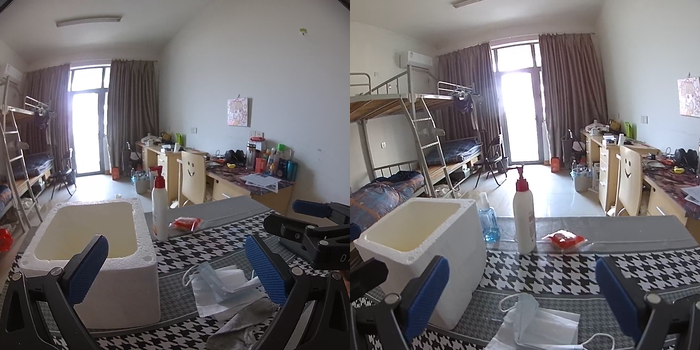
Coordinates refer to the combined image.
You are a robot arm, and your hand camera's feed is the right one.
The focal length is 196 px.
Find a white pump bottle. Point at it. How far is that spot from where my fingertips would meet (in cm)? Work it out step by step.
Where the fingertips would meet: pixel (523, 257), depth ≈ 12.9 cm
White pump bottle: pixel (524, 213), depth ≈ 40.0 cm
Ahead = object depth − fingertip depth = 40.0 − 12.9 = 27.1 cm
Right of the fingertips ≈ 0.4 cm
Down from the fingertips ≈ -1.7 cm
Straight-line distance = √(ahead² + right² + down²) = √(27.1² + 0.4² + (-1.7)²) = 27.2 cm
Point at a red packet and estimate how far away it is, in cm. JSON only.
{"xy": [565, 239], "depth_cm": 43.8}
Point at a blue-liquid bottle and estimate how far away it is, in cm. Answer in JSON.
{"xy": [488, 219], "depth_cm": 47.9}
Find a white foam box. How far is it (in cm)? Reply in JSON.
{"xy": [426, 251], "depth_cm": 21.8}
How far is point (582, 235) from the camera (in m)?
0.480
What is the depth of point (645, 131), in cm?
178.0
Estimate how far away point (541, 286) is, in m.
0.349
